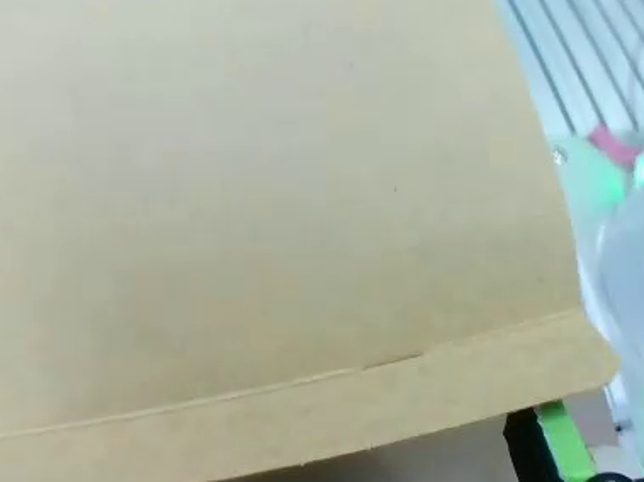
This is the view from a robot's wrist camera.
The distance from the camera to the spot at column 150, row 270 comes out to 12.7 centimetres.
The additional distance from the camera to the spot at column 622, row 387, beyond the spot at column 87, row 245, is 20.2 centimetres.
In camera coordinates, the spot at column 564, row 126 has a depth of 42.5 centimetres.
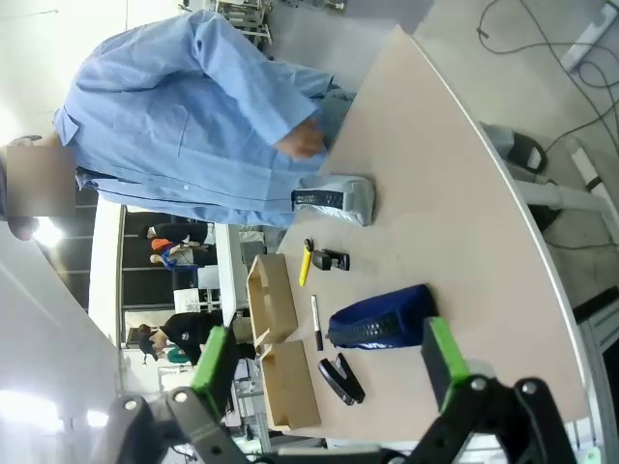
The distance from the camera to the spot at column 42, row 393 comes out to 199.7 centimetres.
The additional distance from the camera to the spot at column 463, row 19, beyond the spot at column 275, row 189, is 37.6 centimetres.
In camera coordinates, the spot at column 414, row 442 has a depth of 47.8 centimetres.
